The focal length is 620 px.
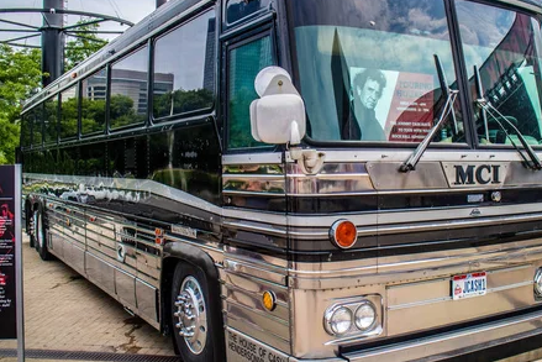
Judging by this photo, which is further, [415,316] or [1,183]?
[1,183]

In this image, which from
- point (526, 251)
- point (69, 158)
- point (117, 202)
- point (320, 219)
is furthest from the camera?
point (69, 158)

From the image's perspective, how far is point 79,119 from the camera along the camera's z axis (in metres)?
8.75

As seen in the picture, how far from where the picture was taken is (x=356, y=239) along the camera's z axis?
3623 millimetres

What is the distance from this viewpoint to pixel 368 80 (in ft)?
12.7

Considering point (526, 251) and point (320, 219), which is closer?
point (320, 219)

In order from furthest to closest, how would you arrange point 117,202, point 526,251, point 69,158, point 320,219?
point 69,158, point 117,202, point 526,251, point 320,219

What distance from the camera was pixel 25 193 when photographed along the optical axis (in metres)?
13.8

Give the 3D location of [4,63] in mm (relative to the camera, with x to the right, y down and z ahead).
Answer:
(-10083, -4446, 23917)

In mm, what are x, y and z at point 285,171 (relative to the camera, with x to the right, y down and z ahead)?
(89, -59, 3667)

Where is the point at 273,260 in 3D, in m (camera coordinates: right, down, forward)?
(0.02, 0.49, 3.81)

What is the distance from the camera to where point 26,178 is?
44.5ft

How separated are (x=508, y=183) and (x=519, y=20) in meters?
1.44

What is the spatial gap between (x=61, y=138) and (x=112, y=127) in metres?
3.17

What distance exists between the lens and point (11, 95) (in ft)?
73.3

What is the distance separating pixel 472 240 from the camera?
13.4 feet

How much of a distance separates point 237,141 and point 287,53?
805mm

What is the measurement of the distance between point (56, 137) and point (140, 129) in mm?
4716

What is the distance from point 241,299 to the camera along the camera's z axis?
13.8 ft

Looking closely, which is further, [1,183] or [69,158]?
[69,158]

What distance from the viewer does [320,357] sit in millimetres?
3606

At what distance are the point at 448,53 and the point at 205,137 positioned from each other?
1868 millimetres

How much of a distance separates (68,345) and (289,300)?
363 cm
